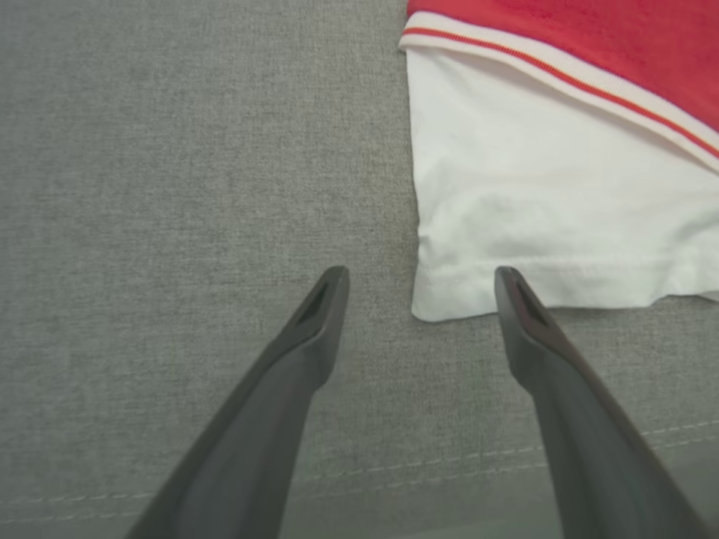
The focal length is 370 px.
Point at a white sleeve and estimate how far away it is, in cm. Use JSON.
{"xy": [567, 202], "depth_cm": 12.6}
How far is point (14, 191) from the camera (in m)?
0.119
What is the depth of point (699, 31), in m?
0.145
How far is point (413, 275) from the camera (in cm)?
12.6
